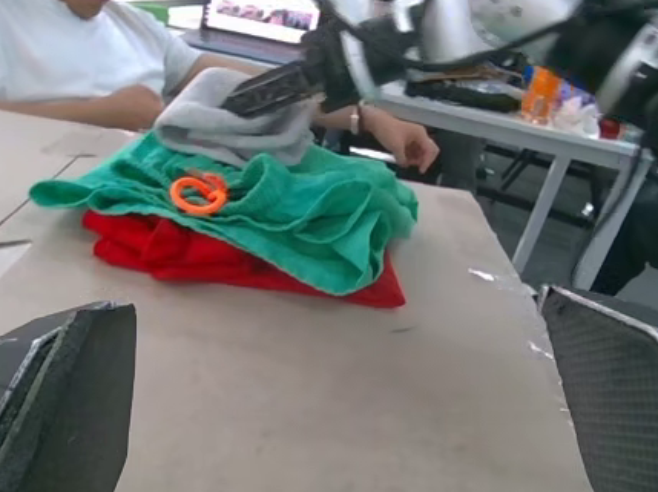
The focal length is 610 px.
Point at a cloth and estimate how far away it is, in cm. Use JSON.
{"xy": [192, 126], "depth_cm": 44.4}
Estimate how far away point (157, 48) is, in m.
1.111
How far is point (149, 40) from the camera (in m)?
1.094
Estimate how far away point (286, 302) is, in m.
0.396
